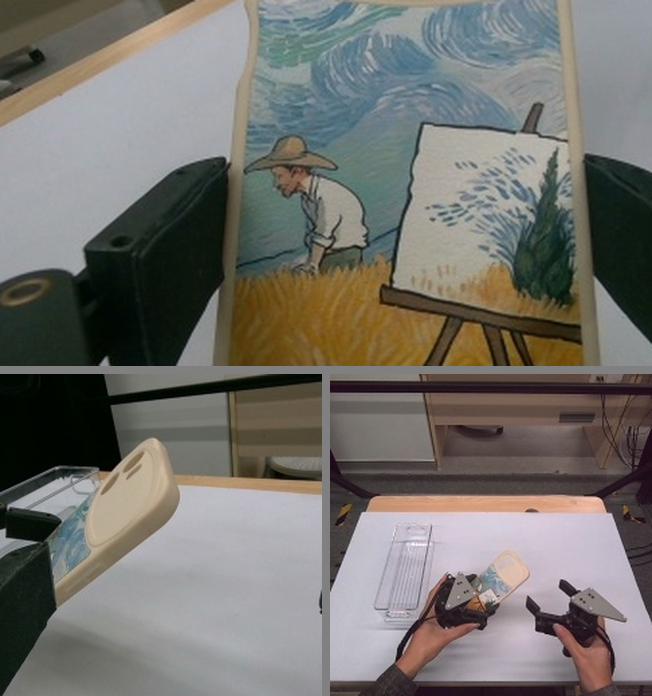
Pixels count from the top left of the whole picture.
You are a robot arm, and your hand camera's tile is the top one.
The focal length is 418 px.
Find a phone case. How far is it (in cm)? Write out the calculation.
Location: (403, 163)
Endpoints: (232, 153), (581, 153)
Apparent size = 581 - 232 = 349 px
Actual size ~ 7.1 cm
Distance from the camera = focal length * actual size / apparent size = 418 * 7.1 / 349 = 8.5 cm
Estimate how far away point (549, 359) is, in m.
0.077
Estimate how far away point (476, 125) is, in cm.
8.4
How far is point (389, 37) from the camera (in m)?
0.088
